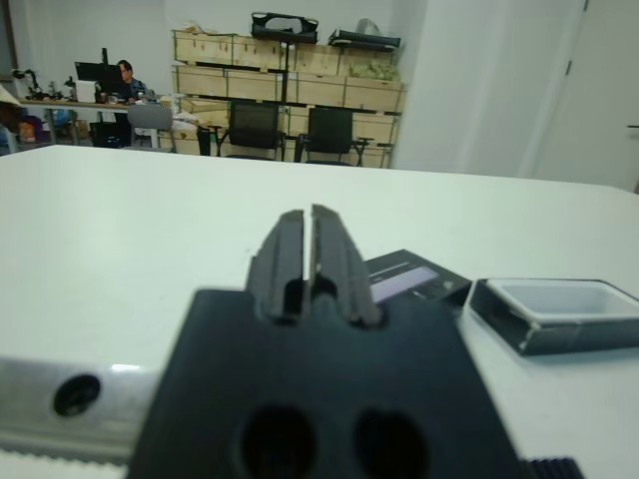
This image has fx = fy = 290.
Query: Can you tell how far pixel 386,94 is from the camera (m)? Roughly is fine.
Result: about 2.9 m
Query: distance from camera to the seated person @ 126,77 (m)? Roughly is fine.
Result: about 2.9 m
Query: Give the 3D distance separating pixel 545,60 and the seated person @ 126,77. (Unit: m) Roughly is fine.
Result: about 3.9 m
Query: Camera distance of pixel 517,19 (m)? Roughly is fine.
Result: about 2.5 m
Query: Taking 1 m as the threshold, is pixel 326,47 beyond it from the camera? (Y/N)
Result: Y
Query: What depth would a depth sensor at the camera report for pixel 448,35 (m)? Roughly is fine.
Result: about 2.6 m
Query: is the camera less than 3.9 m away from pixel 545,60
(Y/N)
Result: Y
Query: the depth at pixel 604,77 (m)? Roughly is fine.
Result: about 2.3 m
